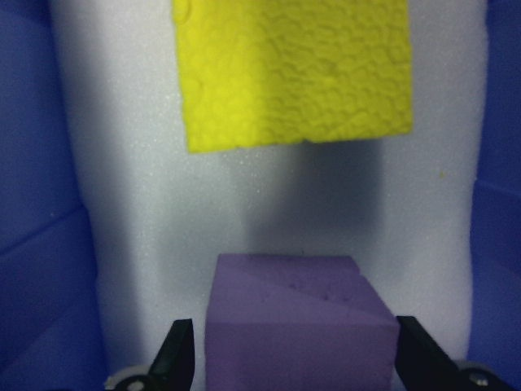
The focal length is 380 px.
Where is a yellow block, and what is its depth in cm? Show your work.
Location: (275, 71)
Edges: (180, 76), (410, 57)
Size in pixels = √((410 - 180)² + (76 - 57)²) = 231 px
Physical size ≈ 5.6 cm
Depth = focal length × physical size / size in pixels = 380 × 5.6 / 231 = 9.2 cm
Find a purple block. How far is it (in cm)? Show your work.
Location: (301, 323)
Edges: (206, 322), (396, 322)
Size in pixels = 396 - 206 = 190 px
Physical size ≈ 5.7 cm
Depth = focal length × physical size / size in pixels = 380 × 5.7 / 190 = 11.4 cm
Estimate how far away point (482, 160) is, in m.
0.159
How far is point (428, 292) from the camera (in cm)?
17.3
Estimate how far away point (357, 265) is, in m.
0.157
